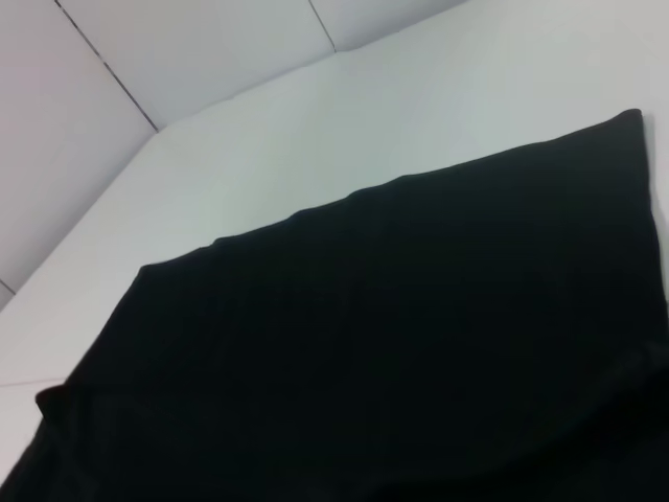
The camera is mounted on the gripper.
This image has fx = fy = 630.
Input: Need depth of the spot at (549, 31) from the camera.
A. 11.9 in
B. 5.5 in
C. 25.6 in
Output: C
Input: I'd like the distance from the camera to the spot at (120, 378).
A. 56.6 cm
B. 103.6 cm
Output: A
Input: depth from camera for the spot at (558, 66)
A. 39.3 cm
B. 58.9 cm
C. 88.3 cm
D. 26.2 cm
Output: B
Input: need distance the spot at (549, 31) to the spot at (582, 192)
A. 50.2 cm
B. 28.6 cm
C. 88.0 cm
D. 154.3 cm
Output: B
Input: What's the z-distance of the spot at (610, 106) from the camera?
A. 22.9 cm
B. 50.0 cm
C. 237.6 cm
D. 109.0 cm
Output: B
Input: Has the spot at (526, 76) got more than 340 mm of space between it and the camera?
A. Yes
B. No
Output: A
